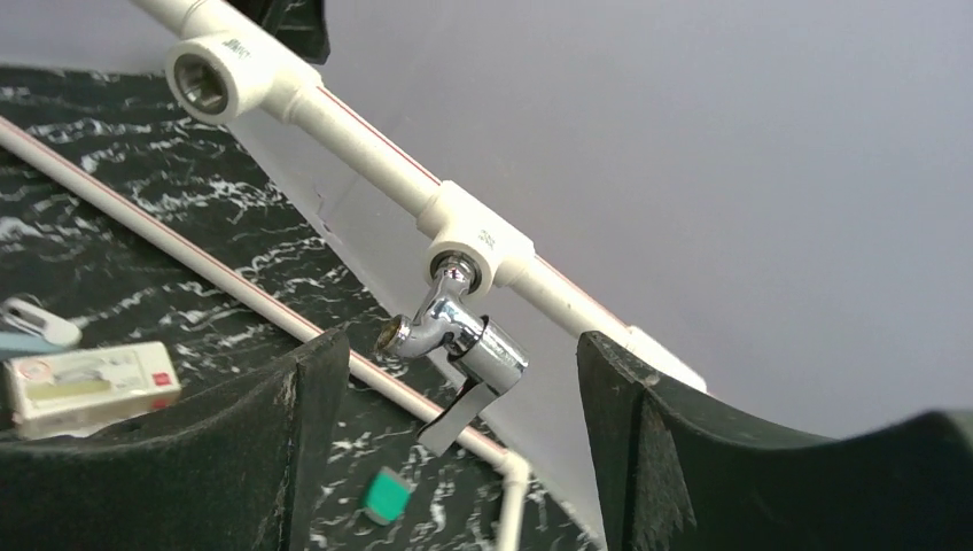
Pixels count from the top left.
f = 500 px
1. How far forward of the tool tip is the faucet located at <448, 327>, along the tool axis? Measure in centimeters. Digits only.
4
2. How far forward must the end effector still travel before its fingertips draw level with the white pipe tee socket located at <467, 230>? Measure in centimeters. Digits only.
10
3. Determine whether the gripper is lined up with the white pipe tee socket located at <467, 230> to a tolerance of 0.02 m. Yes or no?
No
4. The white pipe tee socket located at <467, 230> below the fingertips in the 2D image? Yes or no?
No
